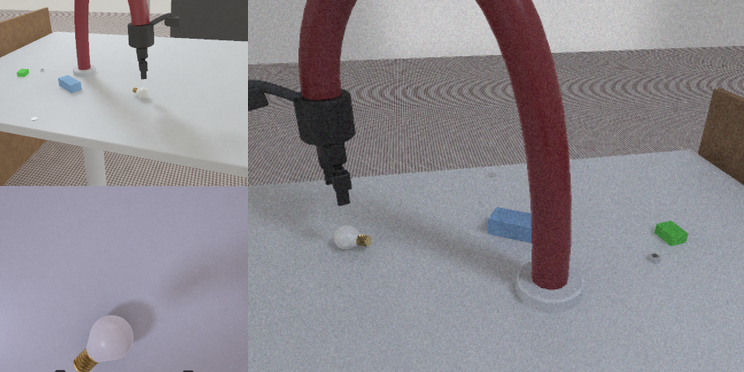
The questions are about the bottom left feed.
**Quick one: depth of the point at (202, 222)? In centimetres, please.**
22.1 cm

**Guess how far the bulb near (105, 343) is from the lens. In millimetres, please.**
201 mm

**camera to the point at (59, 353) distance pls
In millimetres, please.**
243 mm

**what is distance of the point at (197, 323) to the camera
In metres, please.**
0.233 m

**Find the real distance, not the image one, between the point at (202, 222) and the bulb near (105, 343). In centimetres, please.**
12.7 cm

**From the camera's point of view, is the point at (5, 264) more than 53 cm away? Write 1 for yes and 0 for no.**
0

